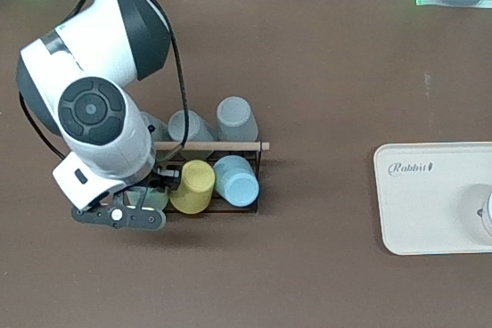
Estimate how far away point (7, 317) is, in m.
1.04
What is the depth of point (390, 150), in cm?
114.2
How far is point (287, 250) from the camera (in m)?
1.08
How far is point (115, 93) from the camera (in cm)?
59.1
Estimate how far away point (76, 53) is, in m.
0.63
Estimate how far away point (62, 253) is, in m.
1.08
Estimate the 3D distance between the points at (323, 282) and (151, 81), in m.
0.53
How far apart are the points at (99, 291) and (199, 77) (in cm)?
47.7
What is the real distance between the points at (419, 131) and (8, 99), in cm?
83.3
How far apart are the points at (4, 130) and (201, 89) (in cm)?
40.5
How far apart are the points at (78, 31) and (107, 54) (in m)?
0.04
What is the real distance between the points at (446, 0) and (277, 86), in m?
0.43
